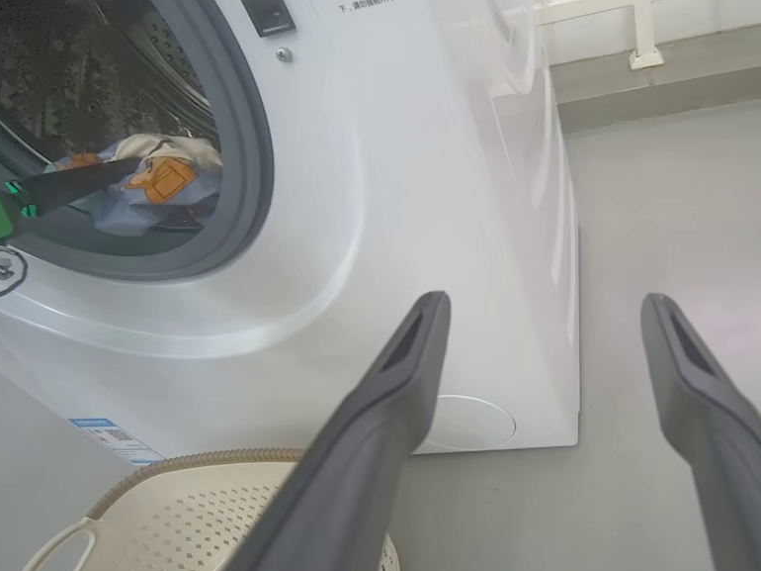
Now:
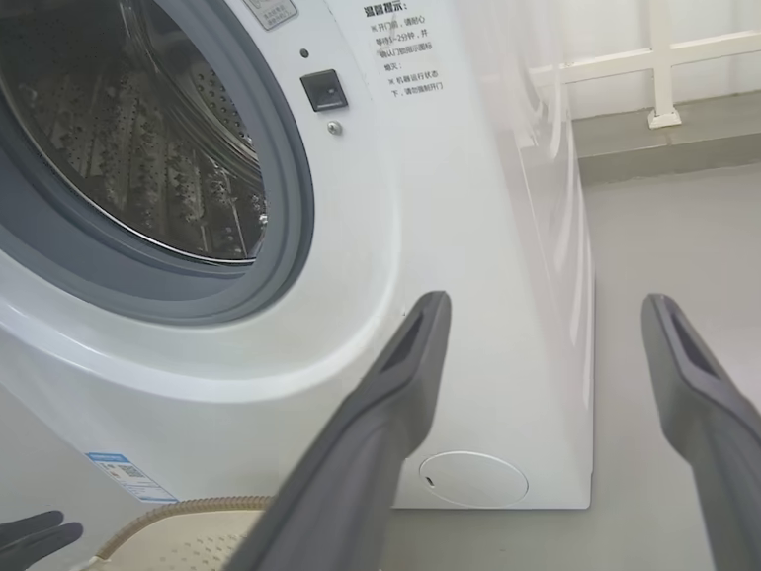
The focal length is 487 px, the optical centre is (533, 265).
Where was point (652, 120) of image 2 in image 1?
[634, 61]
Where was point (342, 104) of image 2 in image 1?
[289, 27]
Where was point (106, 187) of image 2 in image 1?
[64, 149]
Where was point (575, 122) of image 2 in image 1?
[554, 66]
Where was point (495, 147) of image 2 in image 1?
[455, 66]
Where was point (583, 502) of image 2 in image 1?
[571, 439]
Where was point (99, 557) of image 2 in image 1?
[90, 518]
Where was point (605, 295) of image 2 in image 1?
[589, 240]
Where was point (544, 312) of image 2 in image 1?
[519, 247]
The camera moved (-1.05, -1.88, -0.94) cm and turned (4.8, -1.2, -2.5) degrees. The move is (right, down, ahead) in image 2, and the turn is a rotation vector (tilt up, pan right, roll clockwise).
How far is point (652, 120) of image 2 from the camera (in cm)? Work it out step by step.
In image 1: (634, 61)
Lens distortion: small
Without the rotation = (634, 61) rotated by (-4.8, 1.2, 2.5) degrees = (649, 111)
Shift in y = 111 - 120 = -9 px, too small to triangulate
Depth ≈ 116.9 cm
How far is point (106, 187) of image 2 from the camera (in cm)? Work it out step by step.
In image 1: (64, 149)
Lens distortion: too large to triangulate
Depth ≈ 56.5 cm
